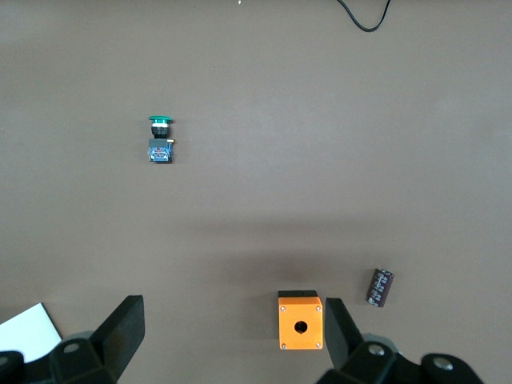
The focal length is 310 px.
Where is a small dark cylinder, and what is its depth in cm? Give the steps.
Pixel: (380, 287)
Edge pixels: (373, 304), (385, 270)
Size in the image = √((385 - 373)² + (304 - 270)²) = 36 px
Real size ≈ 6.4 cm
Depth = focal length · real size / size in the image = 310 · 6.4 / 36 = 55.1 cm
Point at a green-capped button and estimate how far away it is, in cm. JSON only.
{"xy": [162, 141], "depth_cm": 52.9}
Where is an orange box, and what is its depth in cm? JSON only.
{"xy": [300, 323], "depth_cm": 53.3}
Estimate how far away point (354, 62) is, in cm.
53.7
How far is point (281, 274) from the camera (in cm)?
57.1
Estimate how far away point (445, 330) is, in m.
0.57
